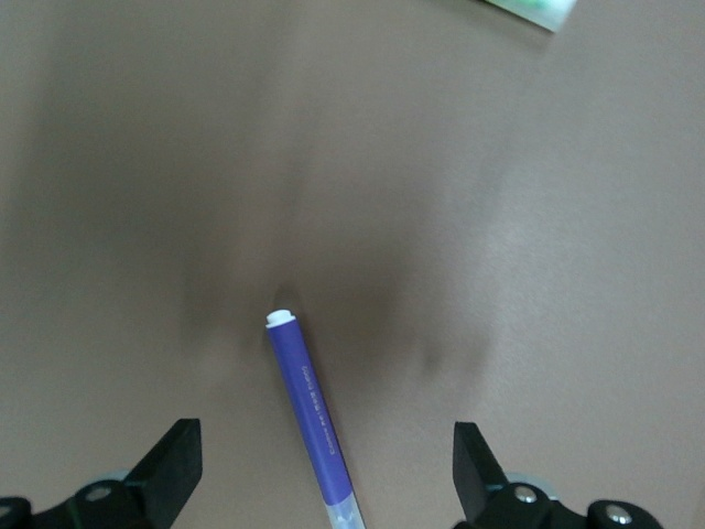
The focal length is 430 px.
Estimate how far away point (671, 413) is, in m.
0.19
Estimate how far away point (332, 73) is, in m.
0.20
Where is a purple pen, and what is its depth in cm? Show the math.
Position in the image: (282, 325)
Edge pixels: (300, 426), (329, 416)
Size in pixels = sqrt((329 - 300)**2 + (426 - 416)**2) = 31 px
Actual size ~ 1.5 cm
Distance from the camera = focal length * actual size / size in pixels = 430 * 1.5 / 31 = 20.8 cm
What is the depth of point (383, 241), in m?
0.20
